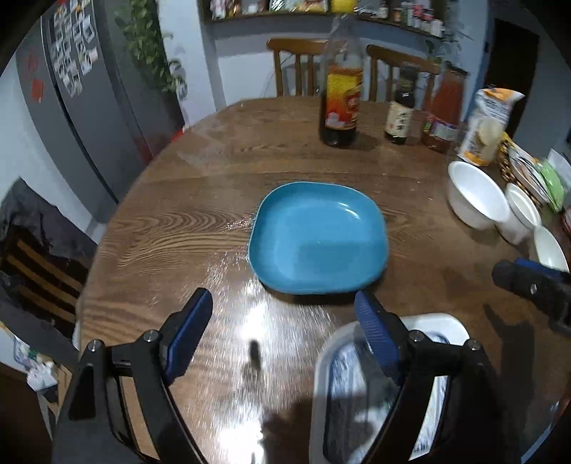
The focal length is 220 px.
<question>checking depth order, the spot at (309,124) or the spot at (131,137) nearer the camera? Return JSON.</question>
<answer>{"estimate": "spot at (309,124)"}</answer>
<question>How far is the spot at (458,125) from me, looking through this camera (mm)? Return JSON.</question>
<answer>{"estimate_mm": 278}</answer>
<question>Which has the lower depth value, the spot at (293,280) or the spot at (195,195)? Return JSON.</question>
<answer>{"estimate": "spot at (293,280)"}</answer>
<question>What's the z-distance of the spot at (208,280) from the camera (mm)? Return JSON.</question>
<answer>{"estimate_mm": 207}</answer>
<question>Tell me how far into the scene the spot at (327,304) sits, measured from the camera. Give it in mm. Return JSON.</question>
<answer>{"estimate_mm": 189}</answer>
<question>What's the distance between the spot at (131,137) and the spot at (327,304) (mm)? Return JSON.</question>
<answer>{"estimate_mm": 1095}</answer>
